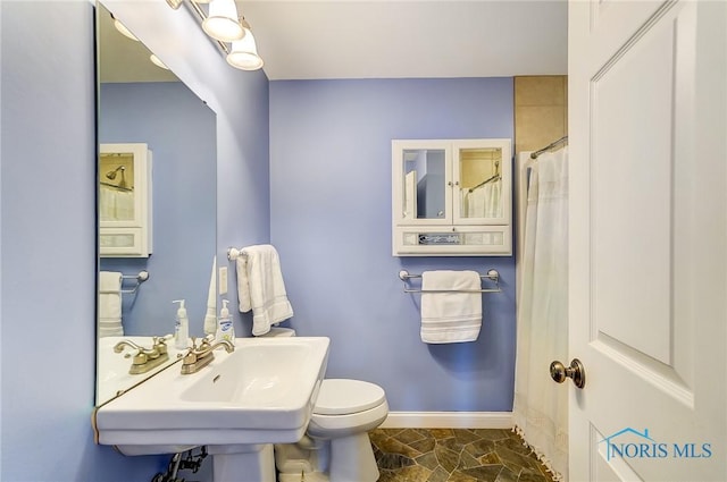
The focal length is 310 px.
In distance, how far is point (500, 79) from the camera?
206 cm

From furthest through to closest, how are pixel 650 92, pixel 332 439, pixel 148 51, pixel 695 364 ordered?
1. pixel 332 439
2. pixel 148 51
3. pixel 650 92
4. pixel 695 364

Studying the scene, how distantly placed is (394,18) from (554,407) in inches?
84.0

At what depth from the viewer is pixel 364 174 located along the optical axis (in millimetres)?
2088

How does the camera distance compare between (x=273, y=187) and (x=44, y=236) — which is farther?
(x=273, y=187)

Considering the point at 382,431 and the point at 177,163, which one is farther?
the point at 382,431

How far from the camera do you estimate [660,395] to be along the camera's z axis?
501mm

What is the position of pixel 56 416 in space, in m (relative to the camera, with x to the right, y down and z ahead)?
(-0.66, 0.38, 0.67)

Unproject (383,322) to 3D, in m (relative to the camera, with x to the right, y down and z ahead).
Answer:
(0.13, 0.55, 2.09)

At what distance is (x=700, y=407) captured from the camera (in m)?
0.43

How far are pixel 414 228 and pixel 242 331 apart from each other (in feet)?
3.83

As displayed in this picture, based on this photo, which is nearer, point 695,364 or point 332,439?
point 695,364

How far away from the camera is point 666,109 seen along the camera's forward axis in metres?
0.49

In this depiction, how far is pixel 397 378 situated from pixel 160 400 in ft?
5.14

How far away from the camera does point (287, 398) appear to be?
83 cm

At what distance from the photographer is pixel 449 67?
1946mm

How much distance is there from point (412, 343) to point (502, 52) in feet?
6.10

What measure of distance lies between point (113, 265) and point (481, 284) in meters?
1.88

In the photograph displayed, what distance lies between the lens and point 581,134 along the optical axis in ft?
2.47

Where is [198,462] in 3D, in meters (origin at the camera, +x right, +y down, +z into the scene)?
(-0.57, 0.77, 1.08)

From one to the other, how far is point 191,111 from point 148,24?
29 cm

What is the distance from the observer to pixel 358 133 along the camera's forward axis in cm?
209

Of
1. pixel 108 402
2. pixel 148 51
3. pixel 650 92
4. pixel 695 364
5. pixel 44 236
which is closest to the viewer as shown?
pixel 695 364
